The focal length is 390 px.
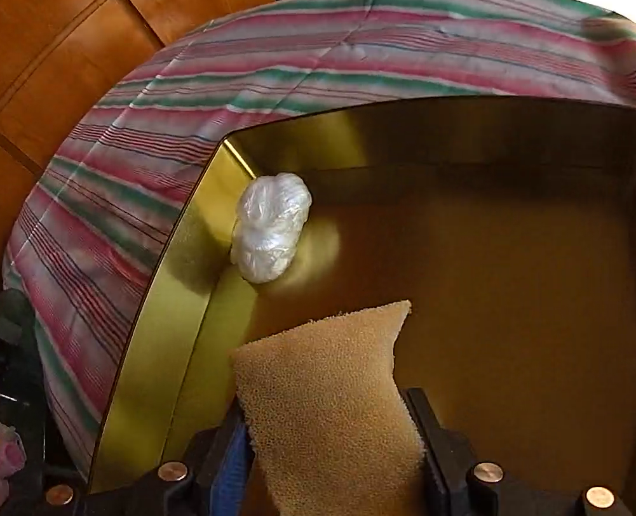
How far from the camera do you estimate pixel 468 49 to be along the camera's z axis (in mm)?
288

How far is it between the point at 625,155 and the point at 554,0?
0.231m

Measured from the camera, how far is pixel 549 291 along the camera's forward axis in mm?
172

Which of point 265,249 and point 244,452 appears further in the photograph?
point 265,249

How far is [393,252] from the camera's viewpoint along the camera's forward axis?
0.219 m

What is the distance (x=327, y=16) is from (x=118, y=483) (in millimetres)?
490

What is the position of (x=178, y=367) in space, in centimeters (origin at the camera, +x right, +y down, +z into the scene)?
(-8.8, 6.7, 22.7)

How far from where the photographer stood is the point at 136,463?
187mm

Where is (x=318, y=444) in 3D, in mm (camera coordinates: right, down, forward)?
(0, 46, 88)

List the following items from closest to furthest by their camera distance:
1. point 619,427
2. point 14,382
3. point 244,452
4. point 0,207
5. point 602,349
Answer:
point 244,452, point 619,427, point 602,349, point 14,382, point 0,207

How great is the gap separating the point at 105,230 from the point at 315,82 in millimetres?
258

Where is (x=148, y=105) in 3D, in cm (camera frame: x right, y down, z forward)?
(-24.1, -22.1, 49.1)

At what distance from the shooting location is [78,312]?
0.319 metres

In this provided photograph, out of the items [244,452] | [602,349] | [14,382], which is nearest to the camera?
[244,452]

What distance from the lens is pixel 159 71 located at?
21.81 inches

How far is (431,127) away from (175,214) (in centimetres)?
22.4

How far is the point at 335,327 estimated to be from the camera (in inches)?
4.23

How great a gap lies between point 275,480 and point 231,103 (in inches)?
14.79

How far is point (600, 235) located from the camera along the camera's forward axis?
17.2 centimetres

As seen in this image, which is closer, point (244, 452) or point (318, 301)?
point (244, 452)

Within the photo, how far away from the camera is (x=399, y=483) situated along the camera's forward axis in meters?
0.080

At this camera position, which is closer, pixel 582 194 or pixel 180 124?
pixel 582 194

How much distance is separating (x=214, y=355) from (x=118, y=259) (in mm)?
167
